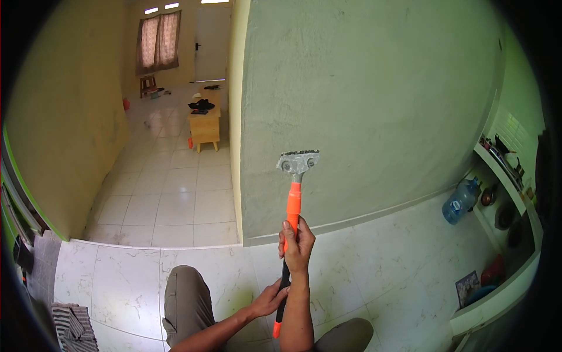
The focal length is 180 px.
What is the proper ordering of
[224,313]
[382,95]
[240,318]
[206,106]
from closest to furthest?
[240,318]
[382,95]
[224,313]
[206,106]

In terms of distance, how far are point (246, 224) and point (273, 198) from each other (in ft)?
0.612

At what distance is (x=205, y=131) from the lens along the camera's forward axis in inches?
56.24

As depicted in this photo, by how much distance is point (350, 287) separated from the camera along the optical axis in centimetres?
75.1

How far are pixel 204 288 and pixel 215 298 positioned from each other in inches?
13.04

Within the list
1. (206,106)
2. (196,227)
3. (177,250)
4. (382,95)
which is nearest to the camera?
(382,95)

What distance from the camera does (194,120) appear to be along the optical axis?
1353 millimetres

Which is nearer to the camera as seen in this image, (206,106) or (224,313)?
(224,313)

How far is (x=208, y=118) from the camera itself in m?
1.405

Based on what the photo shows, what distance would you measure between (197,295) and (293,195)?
0.373 metres

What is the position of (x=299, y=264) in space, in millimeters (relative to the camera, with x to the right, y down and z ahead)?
(53, 191, 357)

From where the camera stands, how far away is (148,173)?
52.37 inches

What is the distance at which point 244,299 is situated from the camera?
67.1 centimetres

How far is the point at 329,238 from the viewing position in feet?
3.286

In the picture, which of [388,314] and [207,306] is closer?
[207,306]

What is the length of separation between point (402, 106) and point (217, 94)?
189.7 cm

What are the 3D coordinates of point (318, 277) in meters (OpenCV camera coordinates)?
(0.221, 0.516, 0.792)

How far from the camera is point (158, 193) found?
1.208 m

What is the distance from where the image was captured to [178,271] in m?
0.394

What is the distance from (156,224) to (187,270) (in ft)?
2.831

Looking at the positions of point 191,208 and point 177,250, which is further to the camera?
point 191,208

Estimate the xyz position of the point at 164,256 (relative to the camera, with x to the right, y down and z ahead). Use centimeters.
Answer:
(-57.3, 41.7, 73.6)

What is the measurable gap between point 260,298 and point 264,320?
0.365 meters
